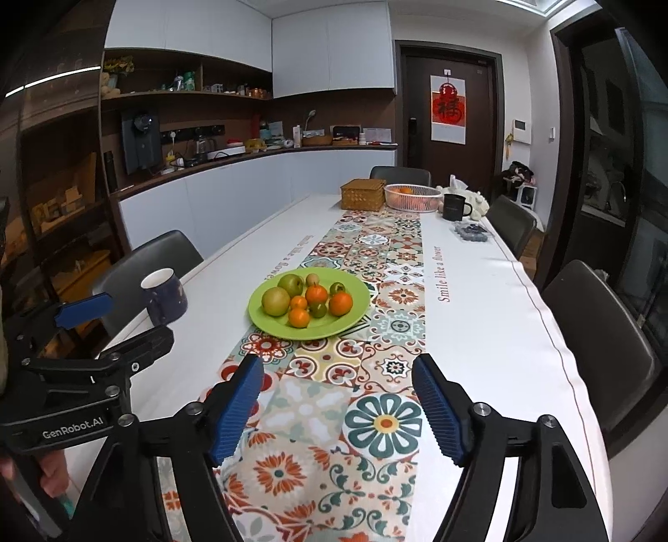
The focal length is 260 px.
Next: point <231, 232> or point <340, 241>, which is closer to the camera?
Should be point <340, 241>.
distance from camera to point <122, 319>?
Roughly 43.7cm from the viewpoint.
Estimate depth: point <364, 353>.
Looks like 36.9cm.
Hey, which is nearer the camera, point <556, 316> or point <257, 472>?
Point <257, 472> is nearer.
